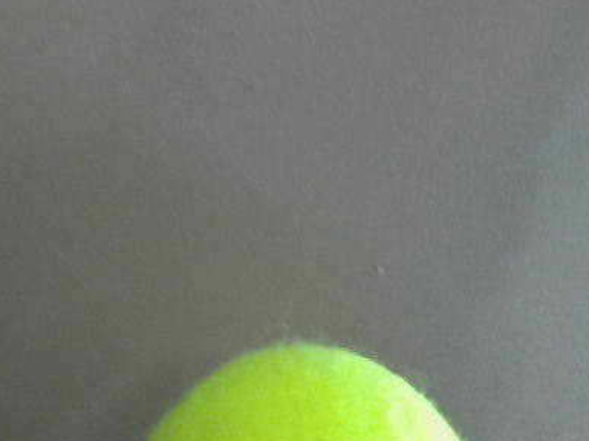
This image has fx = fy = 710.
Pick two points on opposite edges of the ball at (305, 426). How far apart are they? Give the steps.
Real size ~ 6.1 cm
Endpoints: (156, 426), (449, 426)
Apparent size = 449 - 156 = 293 px
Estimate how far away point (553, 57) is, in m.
0.208
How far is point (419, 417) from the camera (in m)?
0.143
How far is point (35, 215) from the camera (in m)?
0.182
